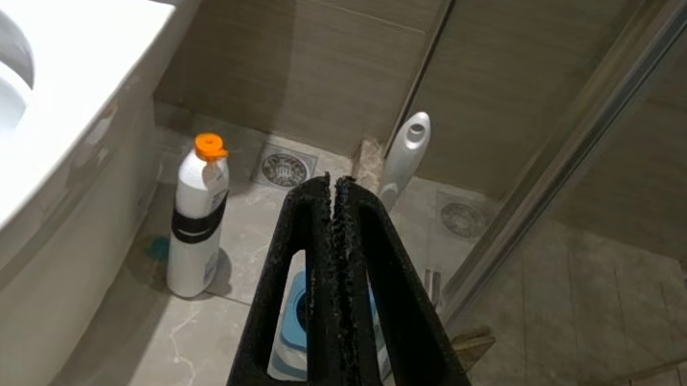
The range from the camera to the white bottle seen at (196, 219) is 73.8 cm.
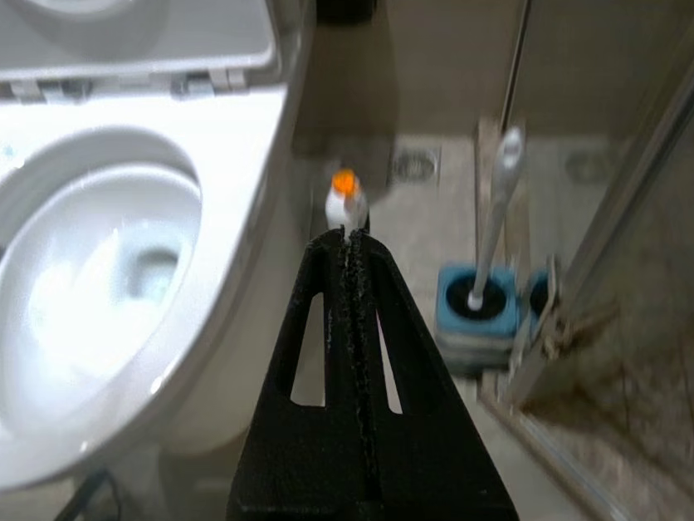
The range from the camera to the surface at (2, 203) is 61.8 cm.
